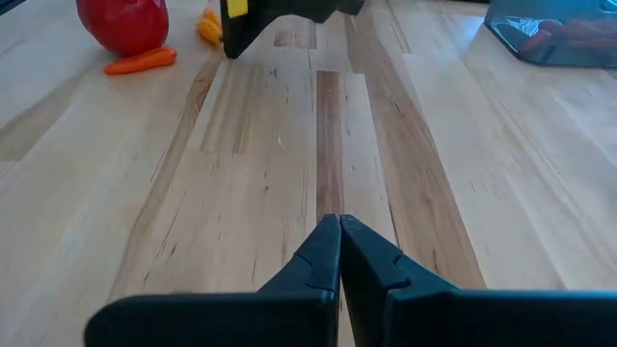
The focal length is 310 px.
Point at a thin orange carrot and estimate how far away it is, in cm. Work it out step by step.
Pixel: (159, 57)
Opposite edges: (105, 68), (175, 53)
Span in pixels = sqrt((175 - 105)**2 + (68 - 53)**2) = 72 px
Actual span ~ 5.6 cm
Distance = focal length * actual span / span in pixels = 310 * 5.6 / 72 = 24.1 cm
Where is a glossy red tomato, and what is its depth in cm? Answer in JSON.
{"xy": [127, 23], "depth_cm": 24.1}
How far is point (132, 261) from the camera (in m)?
0.153
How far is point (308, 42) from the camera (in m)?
0.322
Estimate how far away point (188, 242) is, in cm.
16.3
